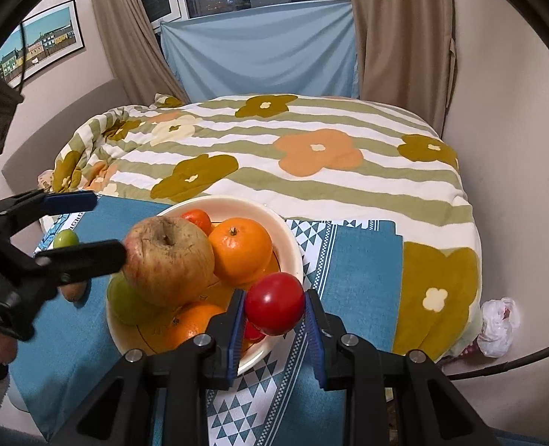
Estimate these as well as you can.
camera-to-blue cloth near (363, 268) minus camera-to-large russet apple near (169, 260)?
Measured from the camera, the blue cloth near (363, 268) sits behind the large russet apple near (169, 260) by 7.0 cm.

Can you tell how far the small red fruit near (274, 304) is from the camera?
Seen from the camera, the small red fruit near (274, 304) lies at a depth of 9.7 cm.

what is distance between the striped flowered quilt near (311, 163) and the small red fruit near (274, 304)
The small red fruit near (274, 304) lies at a distance from the striped flowered quilt near (311, 163) of about 59.8 cm.

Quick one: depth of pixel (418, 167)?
The z-distance from the camera to pixel (418, 167) is 56.5 cm.

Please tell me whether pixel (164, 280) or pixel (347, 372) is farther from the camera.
From the camera's viewpoint, the farther of pixel (164, 280) and pixel (347, 372) is pixel (164, 280).

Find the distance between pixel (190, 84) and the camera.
The distance between the lens and pixel (190, 84) is 136.9 cm.

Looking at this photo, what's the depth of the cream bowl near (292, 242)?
The distance between the lens and the cream bowl near (292, 242) is 19.9 cm.

